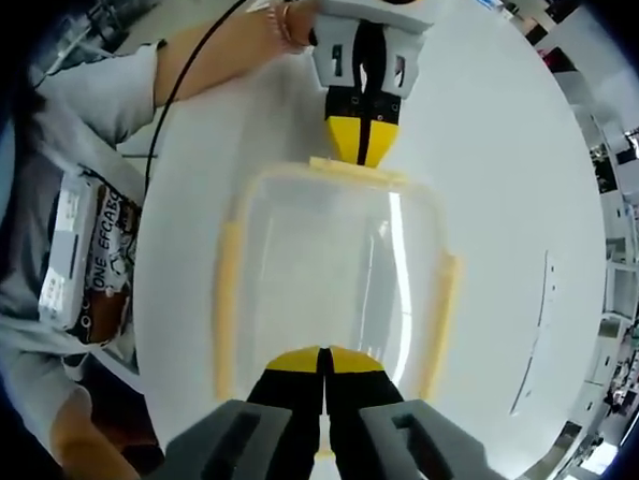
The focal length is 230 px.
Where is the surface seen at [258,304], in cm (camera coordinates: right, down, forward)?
(-5.5, 5.7, 19.1)

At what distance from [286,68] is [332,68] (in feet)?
0.519

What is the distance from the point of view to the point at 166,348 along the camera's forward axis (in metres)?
0.176

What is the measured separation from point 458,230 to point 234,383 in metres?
0.283

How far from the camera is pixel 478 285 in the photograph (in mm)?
211

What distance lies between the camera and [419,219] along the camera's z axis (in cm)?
21.2

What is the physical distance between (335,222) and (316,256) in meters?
0.035

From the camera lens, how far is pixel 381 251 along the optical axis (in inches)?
8.07

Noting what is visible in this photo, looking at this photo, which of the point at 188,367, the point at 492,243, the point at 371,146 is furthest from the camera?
the point at 492,243

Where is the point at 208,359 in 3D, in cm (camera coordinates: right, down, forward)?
(-10.9, 11.5, 18.0)

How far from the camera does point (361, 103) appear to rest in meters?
0.130

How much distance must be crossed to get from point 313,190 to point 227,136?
110 mm

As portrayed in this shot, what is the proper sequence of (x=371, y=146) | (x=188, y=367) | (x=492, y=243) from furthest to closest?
(x=492, y=243), (x=188, y=367), (x=371, y=146)

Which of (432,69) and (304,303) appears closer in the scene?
(304,303)

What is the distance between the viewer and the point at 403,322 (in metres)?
0.199

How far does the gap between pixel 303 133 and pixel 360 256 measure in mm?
134

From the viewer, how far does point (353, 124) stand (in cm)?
13.2

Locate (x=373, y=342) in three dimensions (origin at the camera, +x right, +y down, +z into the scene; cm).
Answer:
(5.1, 9.6, 19.5)

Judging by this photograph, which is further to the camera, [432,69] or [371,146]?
[432,69]

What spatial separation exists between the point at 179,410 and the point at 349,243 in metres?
0.272

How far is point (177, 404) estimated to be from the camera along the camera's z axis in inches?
6.61

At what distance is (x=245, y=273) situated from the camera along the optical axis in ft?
0.633

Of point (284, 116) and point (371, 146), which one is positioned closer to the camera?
point (371, 146)
